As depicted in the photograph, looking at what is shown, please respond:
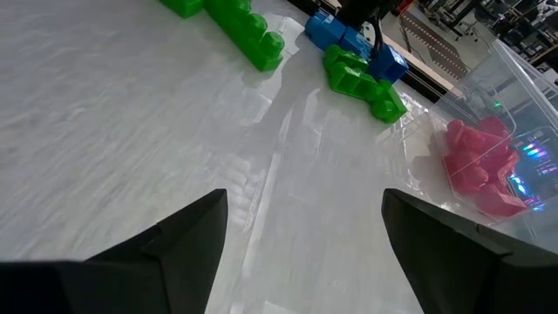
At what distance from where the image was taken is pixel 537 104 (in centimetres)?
34.0

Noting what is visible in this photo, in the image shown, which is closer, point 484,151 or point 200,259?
point 200,259

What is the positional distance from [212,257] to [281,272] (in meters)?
0.145

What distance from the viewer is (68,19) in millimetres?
256

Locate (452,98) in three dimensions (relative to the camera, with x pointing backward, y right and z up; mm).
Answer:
(-500, 310, 103)

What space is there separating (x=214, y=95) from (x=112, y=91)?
9.4 cm

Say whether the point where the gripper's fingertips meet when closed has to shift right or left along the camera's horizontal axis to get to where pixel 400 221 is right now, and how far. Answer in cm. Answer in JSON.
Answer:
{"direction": "right", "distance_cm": 3.0}

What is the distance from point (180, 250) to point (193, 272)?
0.011 m

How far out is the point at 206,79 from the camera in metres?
0.300

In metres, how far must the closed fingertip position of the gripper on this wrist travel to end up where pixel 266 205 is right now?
0.141

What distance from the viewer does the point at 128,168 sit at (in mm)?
206

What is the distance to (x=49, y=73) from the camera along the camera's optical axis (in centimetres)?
21.7

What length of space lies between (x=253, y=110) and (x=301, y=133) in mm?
61

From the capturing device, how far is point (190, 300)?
7.3cm

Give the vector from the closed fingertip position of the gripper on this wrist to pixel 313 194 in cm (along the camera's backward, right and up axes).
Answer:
(-17.2, 2.5, -1.9)

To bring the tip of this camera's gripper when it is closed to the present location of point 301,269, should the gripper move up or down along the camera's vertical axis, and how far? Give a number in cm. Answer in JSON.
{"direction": "down", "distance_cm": 7.2}

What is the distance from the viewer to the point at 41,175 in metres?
0.177

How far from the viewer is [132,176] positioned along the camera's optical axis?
0.671 ft

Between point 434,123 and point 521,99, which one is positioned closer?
point 521,99

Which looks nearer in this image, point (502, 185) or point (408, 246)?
point (408, 246)

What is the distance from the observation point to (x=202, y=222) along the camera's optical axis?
7.8 cm

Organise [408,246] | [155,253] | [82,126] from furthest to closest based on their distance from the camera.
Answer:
1. [82,126]
2. [408,246]
3. [155,253]

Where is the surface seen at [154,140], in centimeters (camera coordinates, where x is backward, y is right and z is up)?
(-23.0, -10.0, 1.3)

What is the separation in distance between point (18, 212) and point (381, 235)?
11.59 inches

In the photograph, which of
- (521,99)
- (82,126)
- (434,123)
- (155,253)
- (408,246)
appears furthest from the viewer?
(434,123)

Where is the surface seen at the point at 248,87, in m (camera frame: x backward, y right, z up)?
(-0.327, -0.033, 0.080)

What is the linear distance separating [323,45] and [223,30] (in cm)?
18.1
